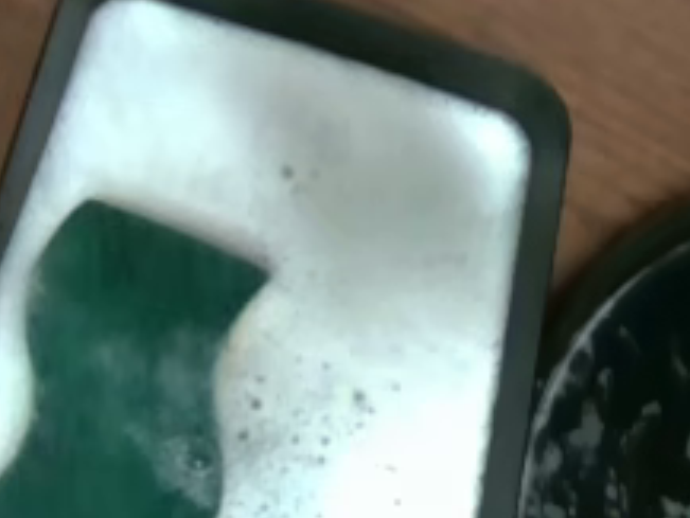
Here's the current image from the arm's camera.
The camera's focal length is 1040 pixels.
(1) Determine whether point 551,379 is positioned at a distance of less than 70 cm from the camera.
Solution: Yes
(2) Find the distance between point 205,46 and the camera. A rough figure will do.
Solution: 40 cm
(3) Work out which of point 163,510 and point 119,160 is closer to the camera.
Solution: Point 163,510
